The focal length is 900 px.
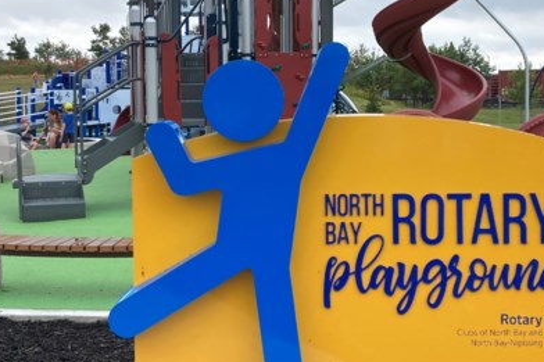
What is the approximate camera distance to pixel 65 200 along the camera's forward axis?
37.4ft

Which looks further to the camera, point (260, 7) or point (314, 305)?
point (260, 7)

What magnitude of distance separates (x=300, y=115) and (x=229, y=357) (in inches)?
43.6

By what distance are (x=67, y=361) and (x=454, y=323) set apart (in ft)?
8.46

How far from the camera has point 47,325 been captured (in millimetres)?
6293

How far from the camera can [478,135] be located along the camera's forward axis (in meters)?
3.89

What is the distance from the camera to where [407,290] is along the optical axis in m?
3.95

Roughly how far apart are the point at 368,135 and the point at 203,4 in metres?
9.40

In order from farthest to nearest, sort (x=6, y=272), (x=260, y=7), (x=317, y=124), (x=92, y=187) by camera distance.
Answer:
(x=92, y=187)
(x=260, y=7)
(x=6, y=272)
(x=317, y=124)

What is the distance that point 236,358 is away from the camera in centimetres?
399

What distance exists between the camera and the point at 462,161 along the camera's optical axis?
3907 mm

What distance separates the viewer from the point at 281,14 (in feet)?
46.7

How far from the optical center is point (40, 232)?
10610 millimetres

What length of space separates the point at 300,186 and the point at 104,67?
2296 cm

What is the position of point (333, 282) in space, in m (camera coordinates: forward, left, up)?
(3.95, -0.27, -0.44)

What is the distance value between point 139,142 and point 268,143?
851cm

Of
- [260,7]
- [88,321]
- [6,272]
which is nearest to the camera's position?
[88,321]

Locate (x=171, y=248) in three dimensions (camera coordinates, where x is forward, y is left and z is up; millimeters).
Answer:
(3957, 438, -293)

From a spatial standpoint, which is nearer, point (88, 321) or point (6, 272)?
point (88, 321)

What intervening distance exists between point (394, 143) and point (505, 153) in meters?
0.49

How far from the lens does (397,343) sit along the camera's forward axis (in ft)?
13.0

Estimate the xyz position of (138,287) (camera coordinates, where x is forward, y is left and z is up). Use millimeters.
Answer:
(3911, 574, -455)

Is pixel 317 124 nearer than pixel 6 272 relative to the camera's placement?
Yes
